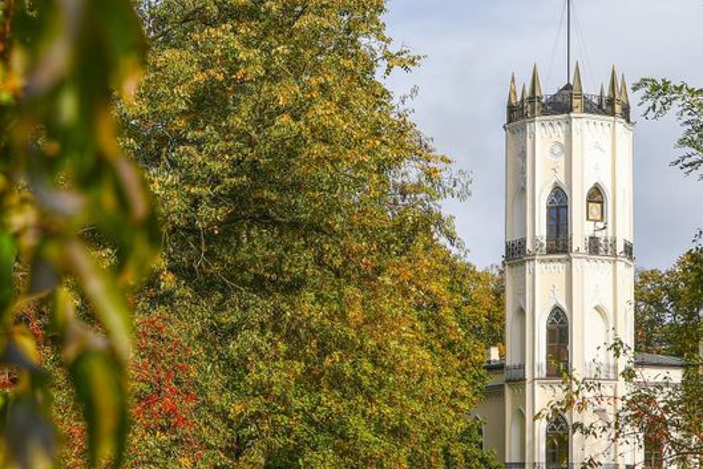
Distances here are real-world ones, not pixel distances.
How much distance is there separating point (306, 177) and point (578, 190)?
2747cm

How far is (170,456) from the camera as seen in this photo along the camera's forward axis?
52.9 feet

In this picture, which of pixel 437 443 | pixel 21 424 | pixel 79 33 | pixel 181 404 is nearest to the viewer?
pixel 79 33

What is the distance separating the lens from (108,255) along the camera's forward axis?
14.6 m

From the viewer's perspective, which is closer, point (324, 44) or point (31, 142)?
point (31, 142)

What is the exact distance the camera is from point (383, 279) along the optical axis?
19.0 metres

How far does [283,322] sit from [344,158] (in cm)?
244

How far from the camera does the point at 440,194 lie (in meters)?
22.7

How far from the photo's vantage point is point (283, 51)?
18.0 meters

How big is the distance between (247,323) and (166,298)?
1.24m

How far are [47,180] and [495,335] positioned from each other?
49.1 meters

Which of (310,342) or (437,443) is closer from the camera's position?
(310,342)

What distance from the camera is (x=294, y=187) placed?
18.0 meters

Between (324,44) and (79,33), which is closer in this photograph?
(79,33)

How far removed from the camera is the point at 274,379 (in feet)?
56.1

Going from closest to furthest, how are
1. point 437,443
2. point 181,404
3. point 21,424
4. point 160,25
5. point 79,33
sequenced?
point 79,33
point 21,424
point 181,404
point 160,25
point 437,443

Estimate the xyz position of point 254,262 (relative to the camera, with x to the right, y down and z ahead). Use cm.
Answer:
(-140, 41, 1833)

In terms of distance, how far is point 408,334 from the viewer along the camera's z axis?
18.9 meters

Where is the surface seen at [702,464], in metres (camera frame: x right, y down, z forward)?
(4.28, 2.82, 15.71)

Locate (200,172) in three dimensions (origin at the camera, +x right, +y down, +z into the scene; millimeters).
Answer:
(-2043, -836, 17142)

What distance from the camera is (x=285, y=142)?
17.5 metres

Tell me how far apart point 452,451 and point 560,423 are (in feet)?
63.2

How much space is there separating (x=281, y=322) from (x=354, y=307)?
3.46 ft
